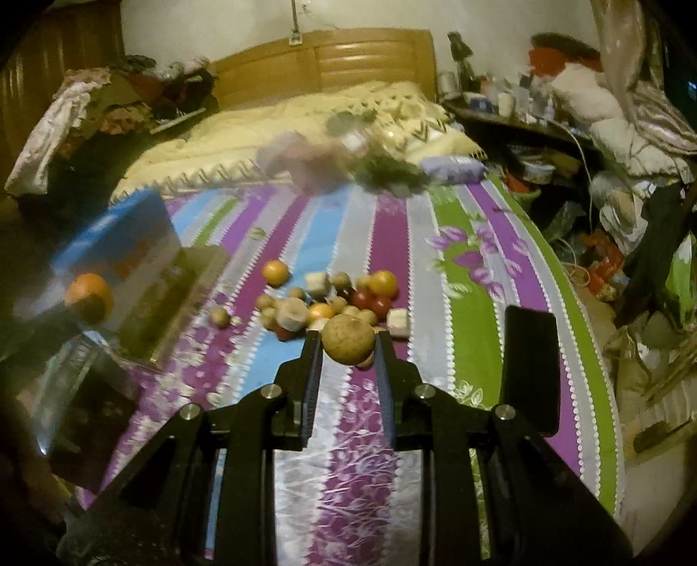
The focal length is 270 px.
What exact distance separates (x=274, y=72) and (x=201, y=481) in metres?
1.882

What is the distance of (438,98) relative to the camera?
121.0 centimetres

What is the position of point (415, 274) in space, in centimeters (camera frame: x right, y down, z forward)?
(10.1, -0.5, 36.9)

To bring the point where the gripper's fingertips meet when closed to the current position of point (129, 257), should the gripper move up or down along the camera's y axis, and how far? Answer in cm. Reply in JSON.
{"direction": "up", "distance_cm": 6.2}

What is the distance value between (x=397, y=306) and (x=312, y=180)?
373 mm

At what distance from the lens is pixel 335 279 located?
0.367 metres

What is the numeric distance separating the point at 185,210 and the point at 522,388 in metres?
0.831

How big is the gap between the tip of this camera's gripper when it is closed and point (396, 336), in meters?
0.181

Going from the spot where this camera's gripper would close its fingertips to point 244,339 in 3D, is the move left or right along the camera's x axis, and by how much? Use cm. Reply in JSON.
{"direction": "left", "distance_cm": 12.9}

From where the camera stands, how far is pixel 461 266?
36.3 cm

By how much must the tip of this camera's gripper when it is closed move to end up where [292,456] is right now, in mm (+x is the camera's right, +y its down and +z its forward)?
(-50, 136, 83)

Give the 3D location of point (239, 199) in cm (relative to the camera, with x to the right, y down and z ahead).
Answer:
(-27.1, -20.3, 63.9)

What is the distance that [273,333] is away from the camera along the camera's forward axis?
326 millimetres

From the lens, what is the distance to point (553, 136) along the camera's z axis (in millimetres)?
736

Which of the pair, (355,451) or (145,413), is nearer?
(355,451)

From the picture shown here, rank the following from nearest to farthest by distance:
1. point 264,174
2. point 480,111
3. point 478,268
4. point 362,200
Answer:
point 478,268 < point 362,200 < point 264,174 < point 480,111

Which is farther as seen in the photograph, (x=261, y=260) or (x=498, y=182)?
(x=498, y=182)

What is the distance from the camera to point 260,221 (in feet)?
1.770

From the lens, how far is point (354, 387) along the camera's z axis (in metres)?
0.266

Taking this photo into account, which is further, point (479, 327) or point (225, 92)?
point (225, 92)

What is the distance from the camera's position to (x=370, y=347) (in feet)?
0.386

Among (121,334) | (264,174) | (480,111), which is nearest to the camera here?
(121,334)

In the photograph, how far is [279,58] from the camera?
1.235 m

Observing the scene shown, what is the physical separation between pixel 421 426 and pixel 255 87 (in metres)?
1.921

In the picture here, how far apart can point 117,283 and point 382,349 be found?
1.031ft

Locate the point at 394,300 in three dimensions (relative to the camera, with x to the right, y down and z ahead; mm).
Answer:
(66, 30, 343)

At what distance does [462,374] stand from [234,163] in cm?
76.9
